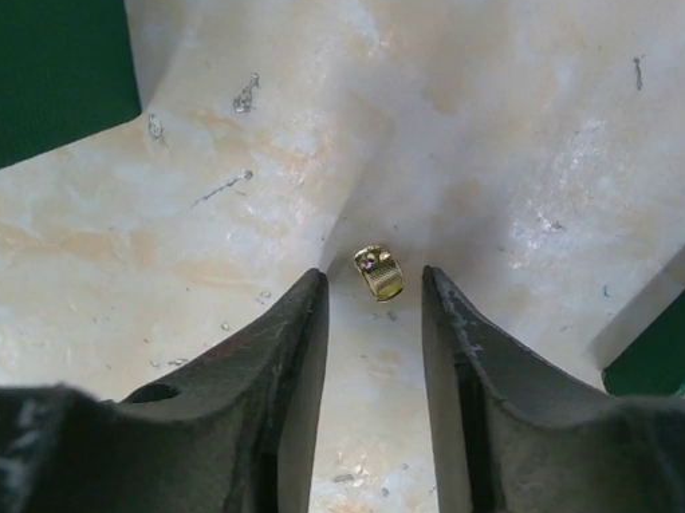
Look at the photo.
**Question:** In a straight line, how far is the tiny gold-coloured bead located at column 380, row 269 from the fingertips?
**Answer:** 0.3 centimeters

